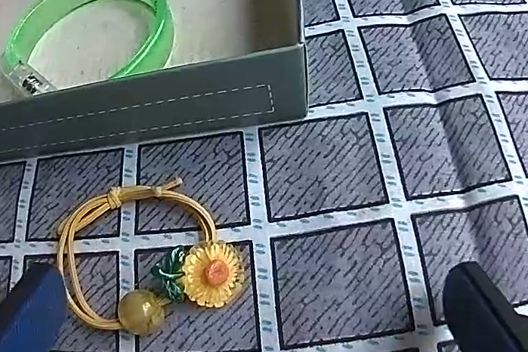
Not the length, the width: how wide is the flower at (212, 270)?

around 1.7 cm

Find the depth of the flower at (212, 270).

around 12.6 cm

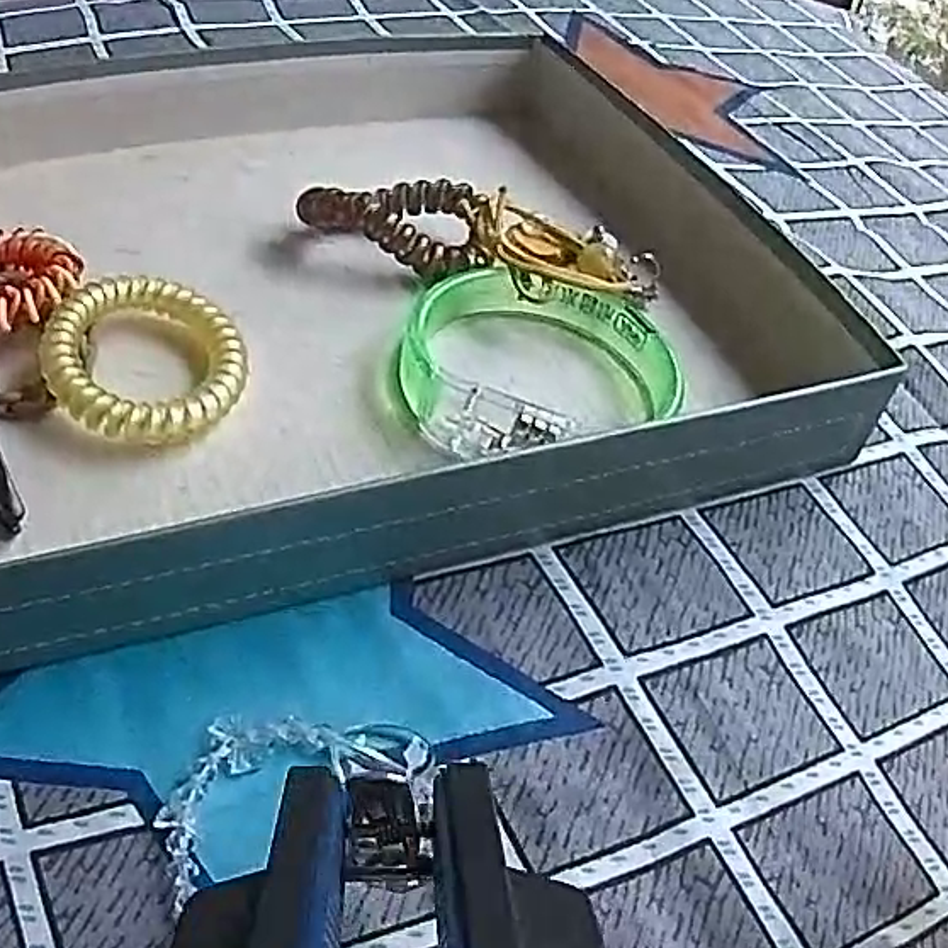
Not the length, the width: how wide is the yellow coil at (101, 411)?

around 5.2 cm

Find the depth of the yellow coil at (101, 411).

around 23.7 cm

